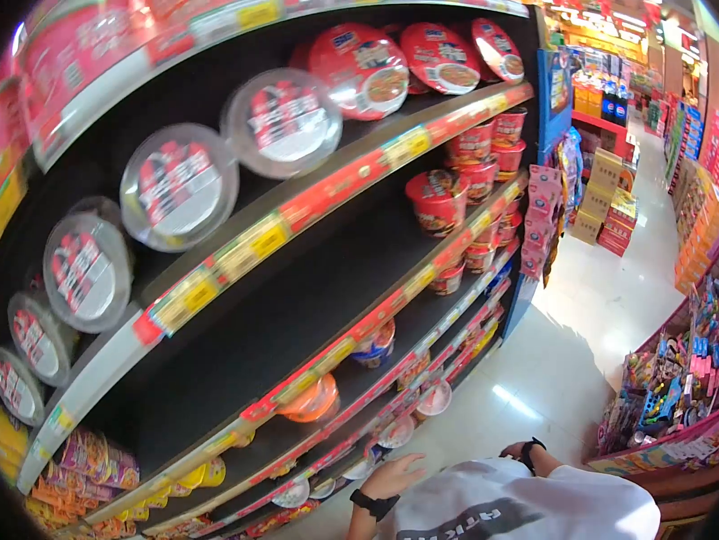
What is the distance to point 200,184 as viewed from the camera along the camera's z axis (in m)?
0.261

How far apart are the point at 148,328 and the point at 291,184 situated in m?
0.230

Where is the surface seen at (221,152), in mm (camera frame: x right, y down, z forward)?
(-156, -130, 261)

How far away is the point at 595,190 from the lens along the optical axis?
4.566ft

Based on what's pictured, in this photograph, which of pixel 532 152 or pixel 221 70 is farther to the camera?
pixel 532 152

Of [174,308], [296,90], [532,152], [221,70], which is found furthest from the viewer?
[532,152]

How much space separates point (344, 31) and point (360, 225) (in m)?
0.483

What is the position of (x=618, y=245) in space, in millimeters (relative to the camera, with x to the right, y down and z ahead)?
(1997, -178, 1412)

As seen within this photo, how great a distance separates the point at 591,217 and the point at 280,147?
2.280m

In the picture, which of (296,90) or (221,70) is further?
(221,70)

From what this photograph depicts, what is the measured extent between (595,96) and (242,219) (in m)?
2.265

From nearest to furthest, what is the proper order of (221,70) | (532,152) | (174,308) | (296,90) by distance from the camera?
(174,308) < (296,90) < (221,70) < (532,152)

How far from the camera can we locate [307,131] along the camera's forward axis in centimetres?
30.1

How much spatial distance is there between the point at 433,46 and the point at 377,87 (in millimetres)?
191

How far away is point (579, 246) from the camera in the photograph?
164.2 cm

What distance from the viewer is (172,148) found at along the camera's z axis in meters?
0.228

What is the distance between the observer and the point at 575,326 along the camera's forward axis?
1325mm

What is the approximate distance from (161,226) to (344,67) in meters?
0.352

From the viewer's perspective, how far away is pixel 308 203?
0.986ft

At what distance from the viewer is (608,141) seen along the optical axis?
4.276ft

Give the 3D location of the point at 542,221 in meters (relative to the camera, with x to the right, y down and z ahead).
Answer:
(0.589, -0.153, 0.737)

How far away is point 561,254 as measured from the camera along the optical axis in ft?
5.550
